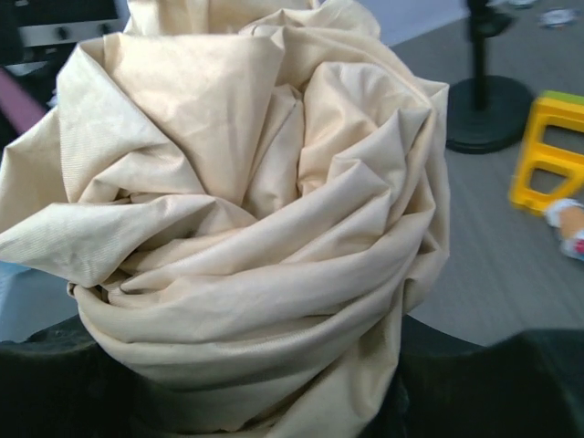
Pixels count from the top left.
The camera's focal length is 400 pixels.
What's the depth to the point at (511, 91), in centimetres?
Roughly 47.8 cm from the viewpoint.
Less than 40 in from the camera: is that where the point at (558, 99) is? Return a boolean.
true
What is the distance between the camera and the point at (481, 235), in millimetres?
The point at (481, 235) sits about 419 mm away.
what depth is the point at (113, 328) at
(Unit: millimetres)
63 mm from the camera.
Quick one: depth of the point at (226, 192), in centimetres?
Estimated at 7.2 cm.
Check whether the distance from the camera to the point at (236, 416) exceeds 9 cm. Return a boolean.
false
